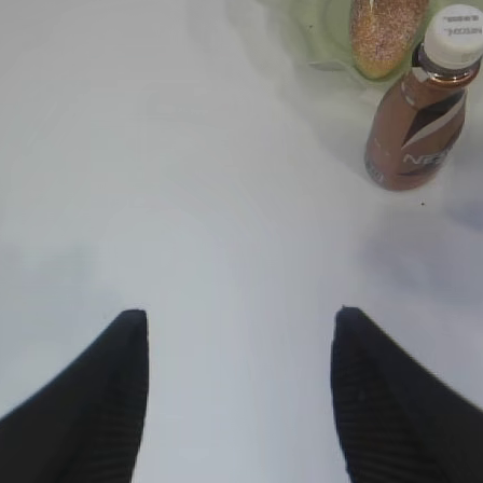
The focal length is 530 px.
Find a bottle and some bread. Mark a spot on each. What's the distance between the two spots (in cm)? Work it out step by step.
Bottle: pixel (421, 111), depth ~ 32.6 cm
Bread: pixel (385, 27), depth ~ 42.0 cm
Difference across the image ~ 8.3 cm
Depth difference = 42.0 - 32.6 = 9.4 cm
Straight-line distance = sqrt(difference across the image**2 + depth difference**2) = sqrt(8.3**2 + 9.4**2) = 12.5 cm
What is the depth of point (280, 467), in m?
0.357
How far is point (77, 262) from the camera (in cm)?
42.5
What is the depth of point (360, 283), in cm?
39.8
